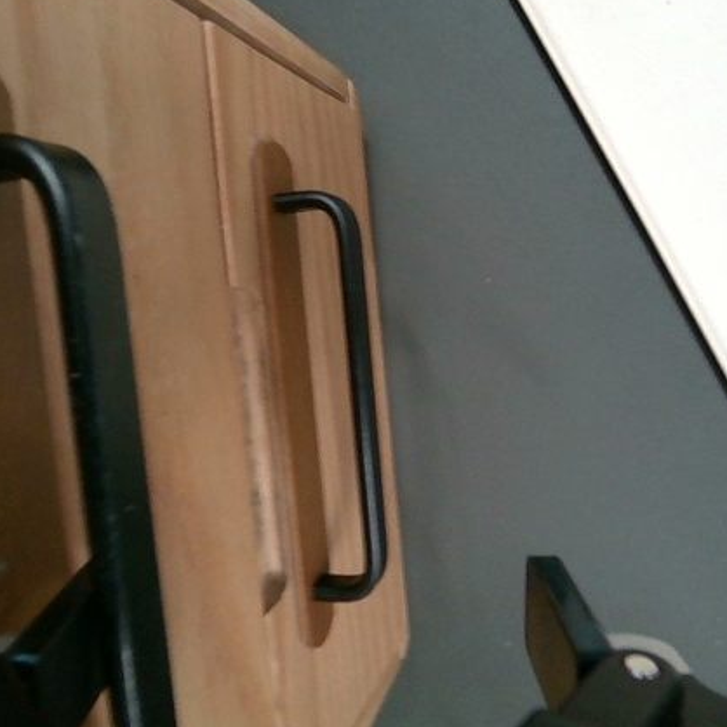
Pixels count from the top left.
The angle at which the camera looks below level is 69°.
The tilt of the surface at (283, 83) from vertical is 1°.
